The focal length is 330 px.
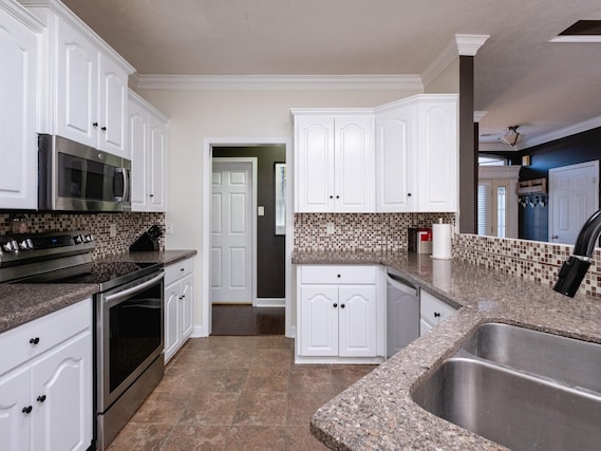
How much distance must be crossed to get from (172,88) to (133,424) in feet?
9.65

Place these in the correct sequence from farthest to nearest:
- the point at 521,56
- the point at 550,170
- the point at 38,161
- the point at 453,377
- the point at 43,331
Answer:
the point at 550,170
the point at 521,56
the point at 38,161
the point at 43,331
the point at 453,377

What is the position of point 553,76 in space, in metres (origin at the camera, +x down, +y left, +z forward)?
(-1.54, -2.63, 3.45)

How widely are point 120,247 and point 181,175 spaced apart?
2.97ft

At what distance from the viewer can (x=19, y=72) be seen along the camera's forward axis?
4.75 feet

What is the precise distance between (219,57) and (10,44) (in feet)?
5.67

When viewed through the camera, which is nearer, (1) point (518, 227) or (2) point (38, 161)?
(2) point (38, 161)

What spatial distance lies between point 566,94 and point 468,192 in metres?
2.56

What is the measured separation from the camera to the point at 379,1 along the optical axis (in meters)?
2.13

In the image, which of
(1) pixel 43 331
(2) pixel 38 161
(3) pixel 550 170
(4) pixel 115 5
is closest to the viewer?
(1) pixel 43 331

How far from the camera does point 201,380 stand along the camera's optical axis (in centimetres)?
243

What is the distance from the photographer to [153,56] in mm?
2857

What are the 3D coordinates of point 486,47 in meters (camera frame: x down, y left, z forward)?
(-1.48, -1.53, 2.74)

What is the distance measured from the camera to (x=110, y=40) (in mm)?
2570

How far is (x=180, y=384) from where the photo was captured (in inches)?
93.2

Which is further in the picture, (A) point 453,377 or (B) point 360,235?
(B) point 360,235

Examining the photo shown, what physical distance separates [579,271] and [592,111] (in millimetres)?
5452

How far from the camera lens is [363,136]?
9.62 ft

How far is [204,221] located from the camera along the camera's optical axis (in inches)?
131

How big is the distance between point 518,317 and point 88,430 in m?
1.92

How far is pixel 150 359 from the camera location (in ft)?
7.22

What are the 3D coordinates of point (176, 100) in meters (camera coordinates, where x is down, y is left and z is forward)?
(-1.27, 1.26, 3.33)
